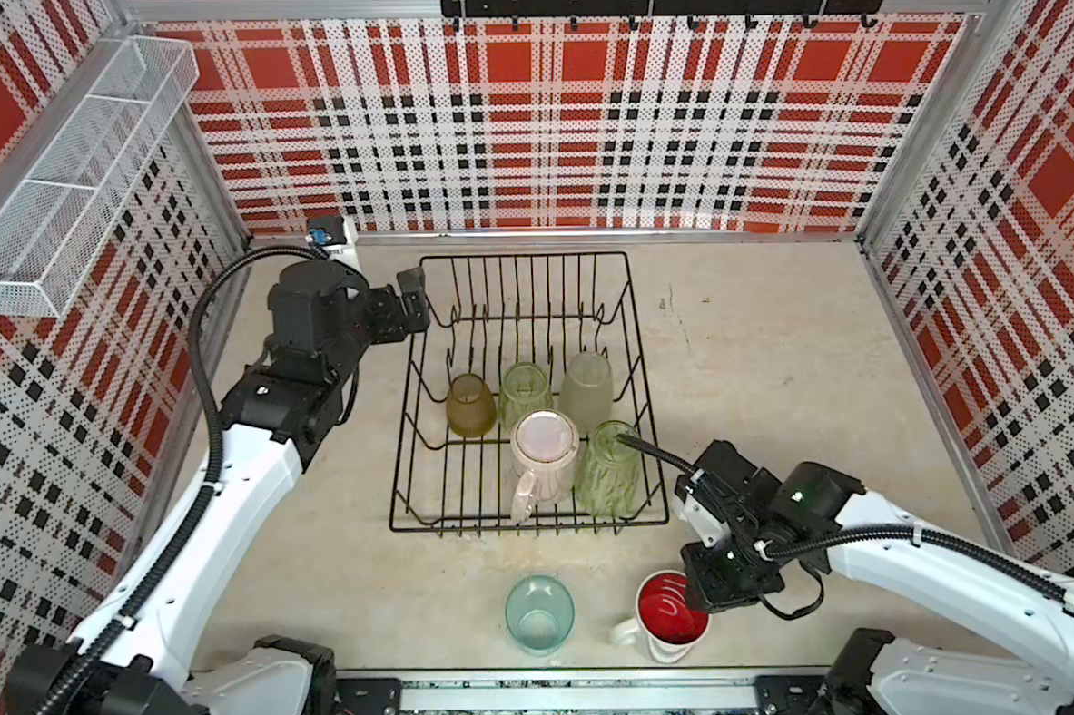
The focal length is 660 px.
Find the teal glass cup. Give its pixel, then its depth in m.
(539, 611), 0.816 m
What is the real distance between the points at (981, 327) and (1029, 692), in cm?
61.3
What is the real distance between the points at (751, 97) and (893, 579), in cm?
78.1
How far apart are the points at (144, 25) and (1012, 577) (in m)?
1.145
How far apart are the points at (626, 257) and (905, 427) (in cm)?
48.2
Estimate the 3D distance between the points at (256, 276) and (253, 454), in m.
0.742
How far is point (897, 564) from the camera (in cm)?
50.8
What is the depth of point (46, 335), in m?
0.788
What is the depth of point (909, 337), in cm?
115.2
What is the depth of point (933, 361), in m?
1.091
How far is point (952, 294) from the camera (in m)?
1.047
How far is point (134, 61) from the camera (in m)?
0.909
